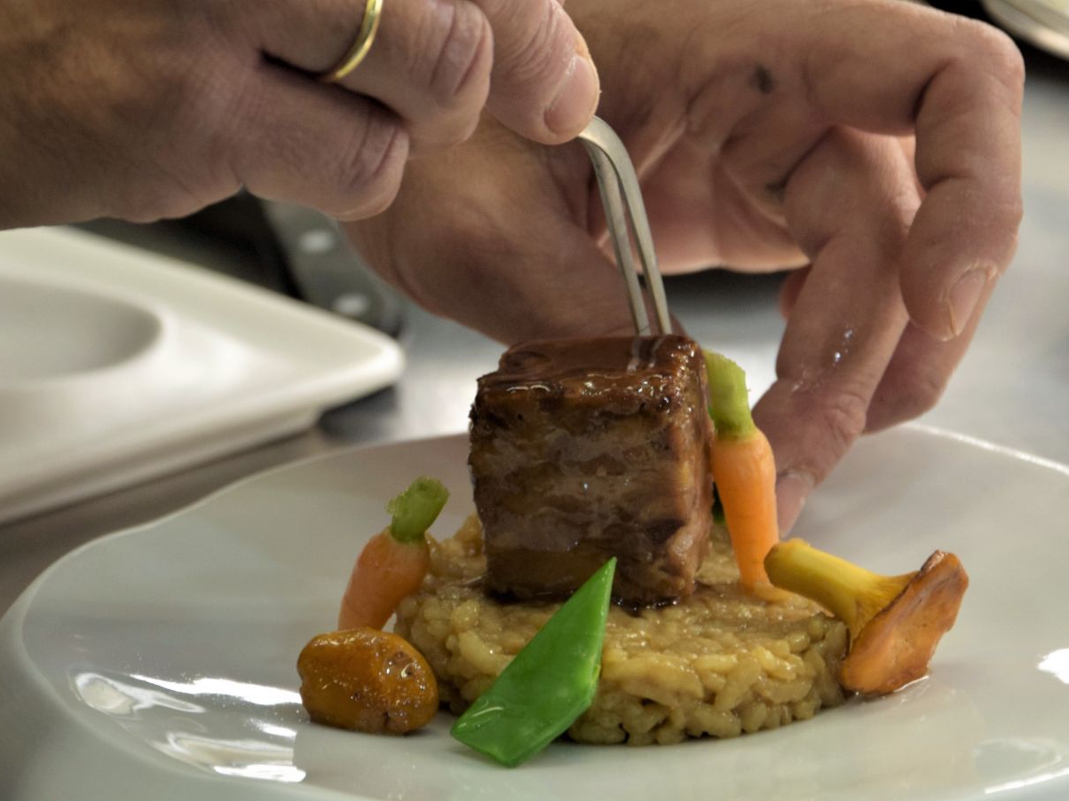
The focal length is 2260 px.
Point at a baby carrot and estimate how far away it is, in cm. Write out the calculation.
Pixel: (742, 471)
Endpoints: (718, 353), (764, 592)
Size in pixels = sqrt((764 - 718)**2 + (592 - 353)**2) = 243 px
Real size ~ 4.9 cm
Distance from the camera = focal length * real size / size in pixels = 2260 * 4.9 / 243 = 45.6 cm
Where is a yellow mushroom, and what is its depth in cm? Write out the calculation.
Pixel: (876, 611)
Endpoints: (766, 561), (938, 637)
Size in pixels = sqrt((938 - 766)**2 + (637 - 561)**2) = 188 px
Real size ~ 3.4 cm
Distance from the camera = focal length * real size / size in pixels = 2260 * 3.4 / 188 = 40.9 cm
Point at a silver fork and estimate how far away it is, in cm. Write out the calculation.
Pixel: (619, 222)
Endpoints: (597, 119), (659, 332)
Size in pixels = sqrt((659 - 597)**2 + (332 - 119)**2) = 222 px
Real size ~ 4.6 cm
Distance from the camera = focal length * real size / size in pixels = 2260 * 4.6 / 222 = 46.8 cm
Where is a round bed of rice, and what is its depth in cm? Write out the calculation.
Pixel: (640, 653)
Endpoints: (399, 620), (835, 674)
Size in pixels = sqrt((835 - 399)**2 + (674 - 620)**2) = 439 px
Real size ~ 7.9 cm
Distance from the camera = focal length * real size / size in pixels = 2260 * 7.9 / 439 = 40.7 cm
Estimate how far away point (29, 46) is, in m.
0.39
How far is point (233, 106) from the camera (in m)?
0.39
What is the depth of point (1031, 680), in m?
0.39
